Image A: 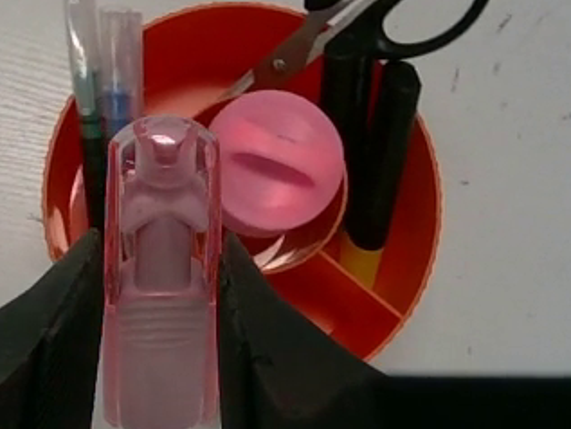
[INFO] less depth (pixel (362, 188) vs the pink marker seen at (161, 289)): the pink marker seen at (161, 289)
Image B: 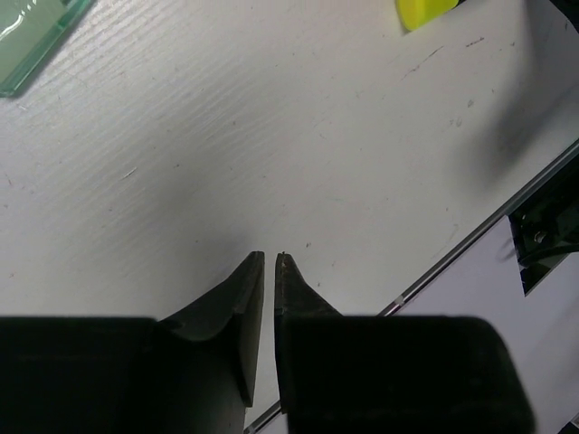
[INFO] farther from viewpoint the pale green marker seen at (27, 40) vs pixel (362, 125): pixel (362, 125)
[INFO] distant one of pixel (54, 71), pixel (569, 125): pixel (569, 125)
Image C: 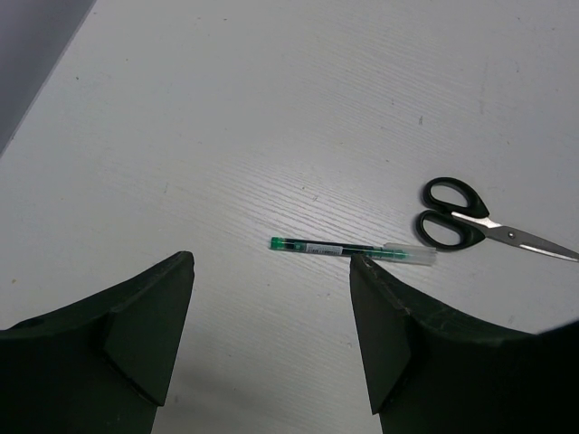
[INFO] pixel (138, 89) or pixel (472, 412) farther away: pixel (138, 89)
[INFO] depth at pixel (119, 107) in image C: 30.9 cm
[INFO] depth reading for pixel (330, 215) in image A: 24.1 cm
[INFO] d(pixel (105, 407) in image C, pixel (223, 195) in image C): 23.1 cm
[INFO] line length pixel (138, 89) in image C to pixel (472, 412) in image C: 33.6 cm
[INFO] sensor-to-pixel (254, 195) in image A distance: 20.3 cm
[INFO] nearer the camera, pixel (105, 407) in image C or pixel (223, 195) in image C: pixel (105, 407) in image C
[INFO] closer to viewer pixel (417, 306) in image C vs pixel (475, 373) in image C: pixel (475, 373) in image C
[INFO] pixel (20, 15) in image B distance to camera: 13.6 cm
